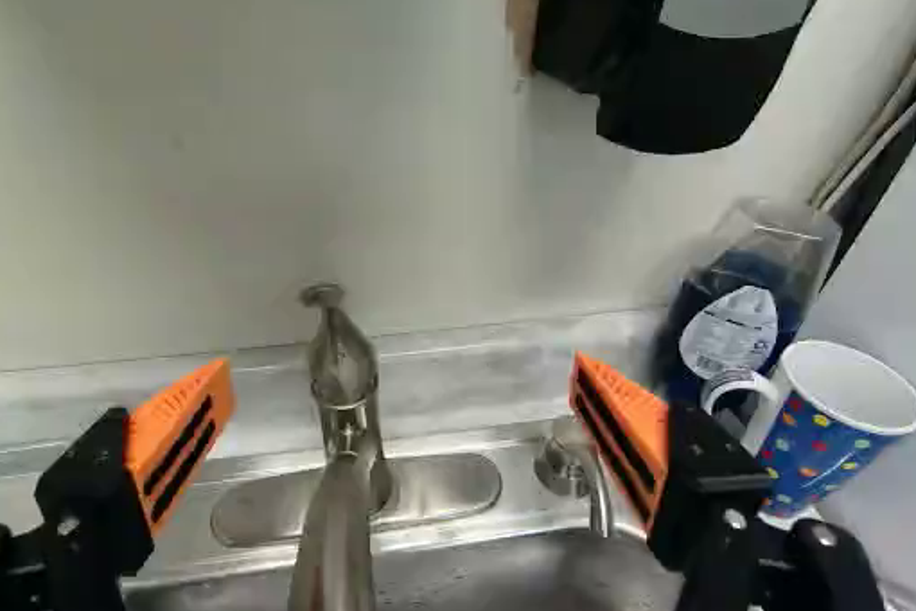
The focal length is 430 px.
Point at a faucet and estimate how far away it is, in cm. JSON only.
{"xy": [570, 469], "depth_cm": 39.2}
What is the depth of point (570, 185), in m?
0.355
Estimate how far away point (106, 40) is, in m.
0.253
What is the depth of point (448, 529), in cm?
37.2
